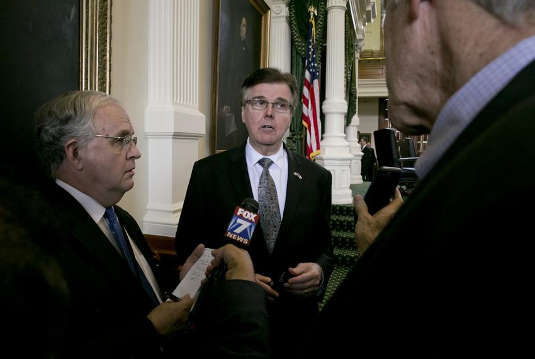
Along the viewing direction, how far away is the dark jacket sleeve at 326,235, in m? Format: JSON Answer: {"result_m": 1.441}
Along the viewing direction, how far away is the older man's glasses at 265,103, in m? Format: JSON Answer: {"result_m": 1.488}
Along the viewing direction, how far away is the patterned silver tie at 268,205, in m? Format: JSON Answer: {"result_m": 1.383}
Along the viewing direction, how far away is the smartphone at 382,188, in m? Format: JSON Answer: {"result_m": 0.998}
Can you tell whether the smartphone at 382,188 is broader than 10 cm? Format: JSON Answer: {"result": false}
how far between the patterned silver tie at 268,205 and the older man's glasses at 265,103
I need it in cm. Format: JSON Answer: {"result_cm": 32.0}
